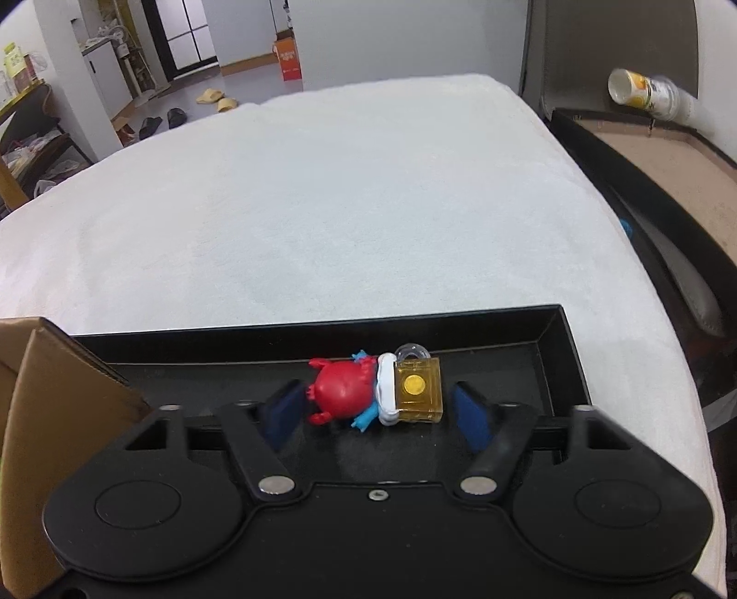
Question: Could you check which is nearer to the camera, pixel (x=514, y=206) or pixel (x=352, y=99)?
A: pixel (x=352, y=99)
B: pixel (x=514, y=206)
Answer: B

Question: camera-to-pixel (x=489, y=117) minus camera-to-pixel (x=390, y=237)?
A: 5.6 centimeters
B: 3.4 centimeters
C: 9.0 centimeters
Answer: C

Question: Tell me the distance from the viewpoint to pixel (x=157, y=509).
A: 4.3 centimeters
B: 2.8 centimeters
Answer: A

